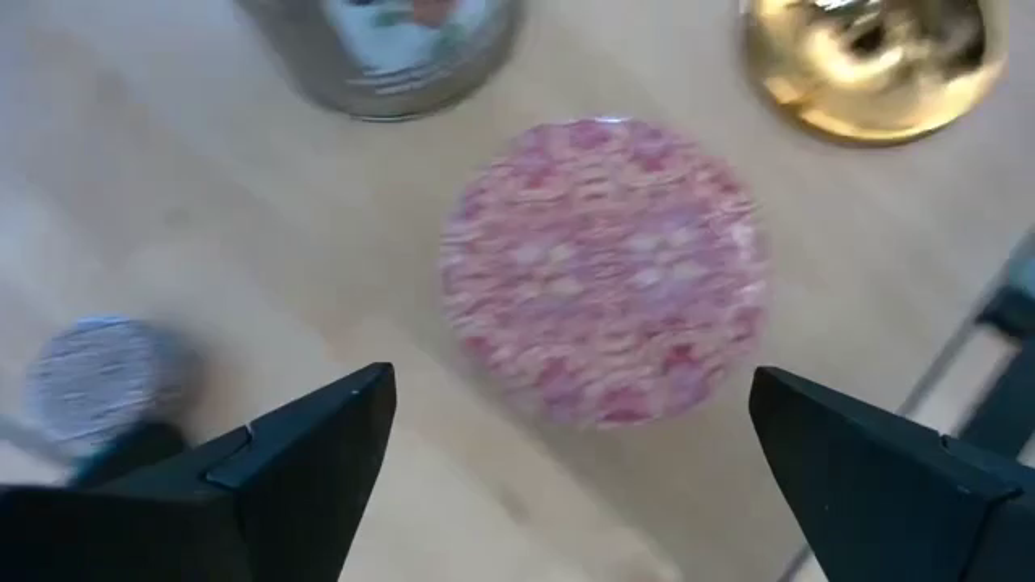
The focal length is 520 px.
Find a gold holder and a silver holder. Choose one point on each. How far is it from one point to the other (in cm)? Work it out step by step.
Gold holder: at (864, 65), depth ≈ 14.2 cm
Silver holder: at (388, 59), depth ≈ 12.6 cm
Offset in the image plane ≈ 12.7 cm
Depth offset = 14.2 - 12.6 = 1.6 cm
Straight-line distance = √(offset in the image plane² + depth offset²) = √(12.7² + 1.6²) = 12.8 cm
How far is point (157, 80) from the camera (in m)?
0.323
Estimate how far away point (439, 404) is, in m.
0.278
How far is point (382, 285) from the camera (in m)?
0.292
